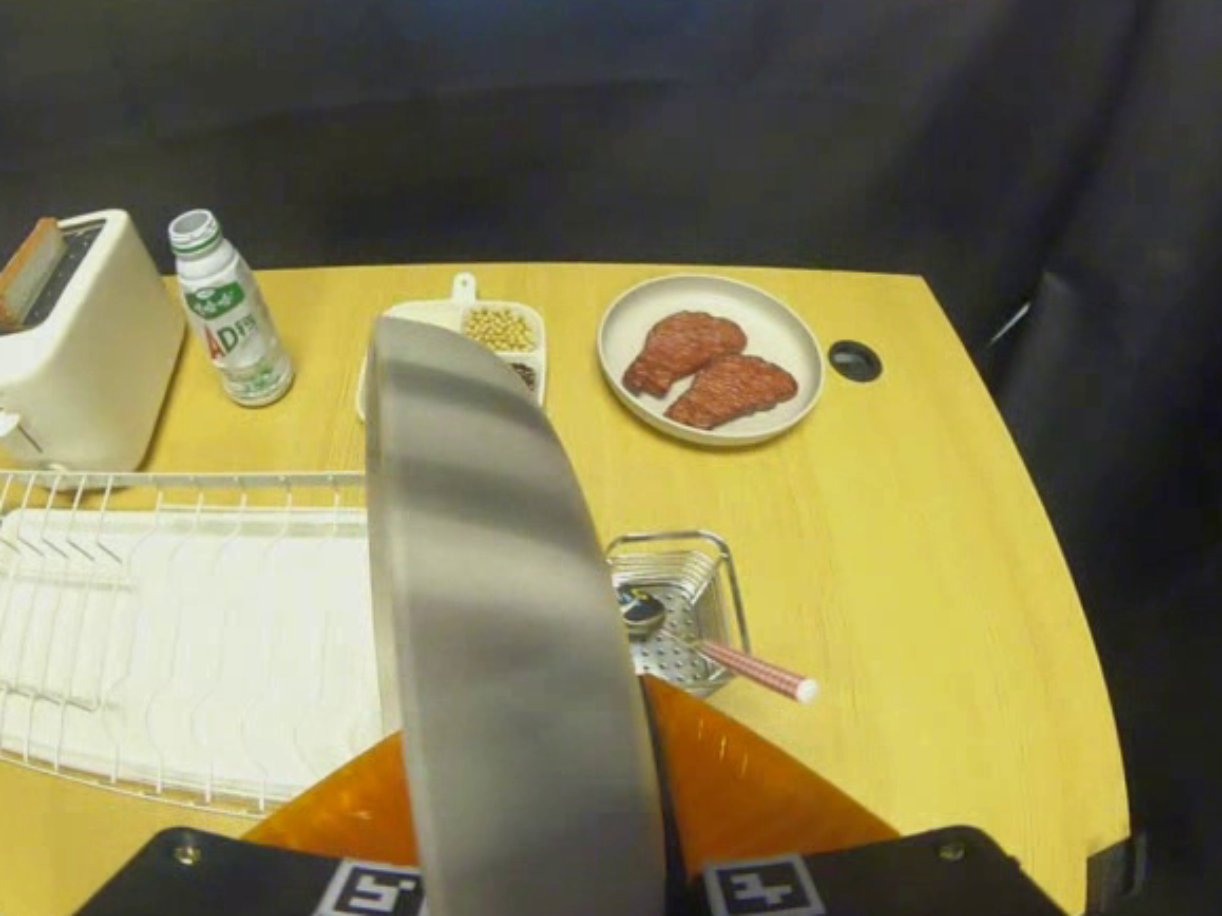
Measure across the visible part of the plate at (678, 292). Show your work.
Physical size ≈ 20.5 cm
Edges: (600, 360), (824, 360)
Apparent size = 824 - 600 = 224 px
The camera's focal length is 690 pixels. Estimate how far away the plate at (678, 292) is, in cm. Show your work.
Depth = focal length × physical size / apparent size = 690 × 20.5 / 224 = 63.1 cm
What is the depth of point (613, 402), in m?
0.587
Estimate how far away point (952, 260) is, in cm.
83.6
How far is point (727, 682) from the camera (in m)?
0.407
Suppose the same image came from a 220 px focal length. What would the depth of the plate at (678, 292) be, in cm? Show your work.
Depth = focal length × physical size / apparent size = 220 × 20.5 / 224 = 20.1 cm
